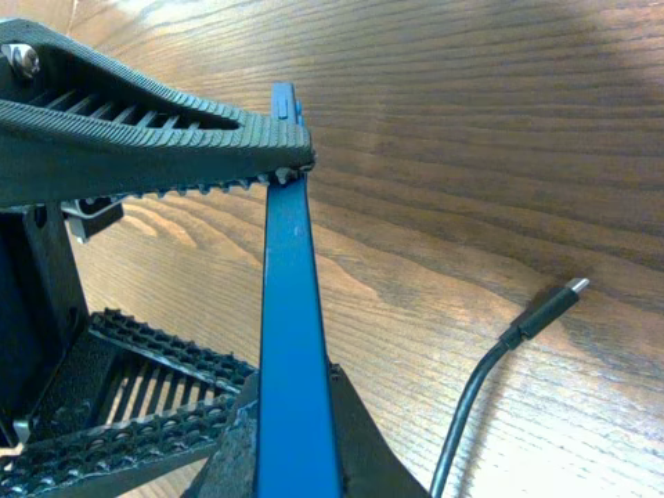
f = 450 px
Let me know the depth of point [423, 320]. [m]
~0.204 m
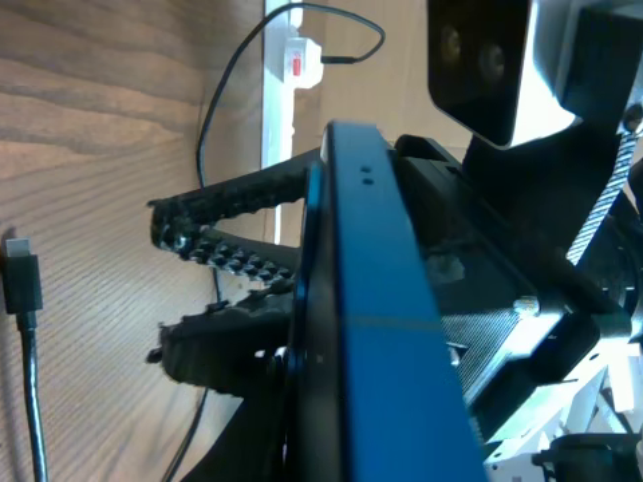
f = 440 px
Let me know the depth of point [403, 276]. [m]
~0.066 m
